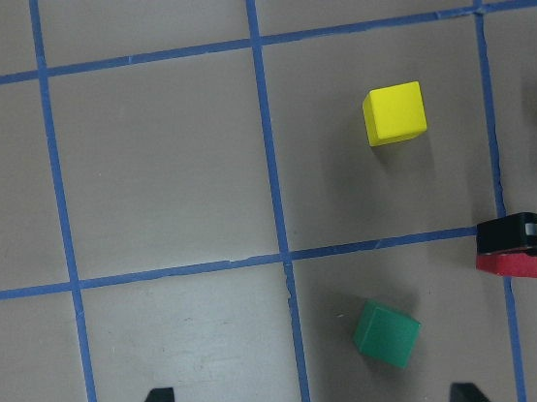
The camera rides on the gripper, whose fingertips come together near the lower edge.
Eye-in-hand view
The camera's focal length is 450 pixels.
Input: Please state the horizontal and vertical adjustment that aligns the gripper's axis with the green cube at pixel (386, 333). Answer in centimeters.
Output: 9.7 centimeters right, then 7.4 centimeters down
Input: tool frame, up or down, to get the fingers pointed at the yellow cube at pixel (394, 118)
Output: Up
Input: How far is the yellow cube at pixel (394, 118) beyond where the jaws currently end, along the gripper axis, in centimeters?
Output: ~29.9 centimeters
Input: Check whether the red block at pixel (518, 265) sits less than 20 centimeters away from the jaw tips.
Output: Nope
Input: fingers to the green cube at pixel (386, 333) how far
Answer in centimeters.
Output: ~30.7 centimeters
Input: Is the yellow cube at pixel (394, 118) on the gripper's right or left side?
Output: Right
